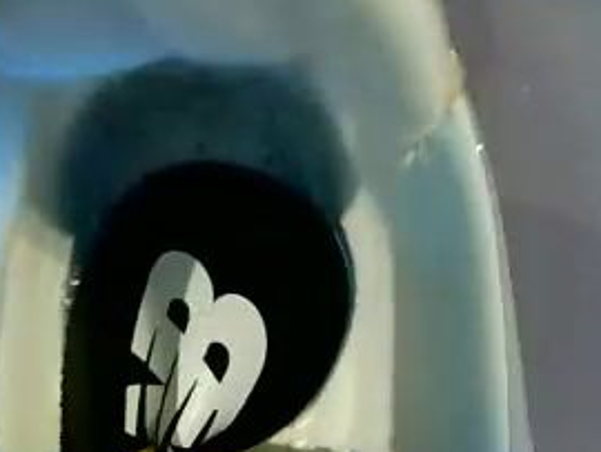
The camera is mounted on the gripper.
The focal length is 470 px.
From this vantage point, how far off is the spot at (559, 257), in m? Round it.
0.15
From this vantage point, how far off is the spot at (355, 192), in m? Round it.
0.13
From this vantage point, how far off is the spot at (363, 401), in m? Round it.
0.13
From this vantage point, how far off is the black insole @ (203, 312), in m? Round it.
0.11
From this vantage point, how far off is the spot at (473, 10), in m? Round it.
0.15
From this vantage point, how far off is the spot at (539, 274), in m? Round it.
0.15
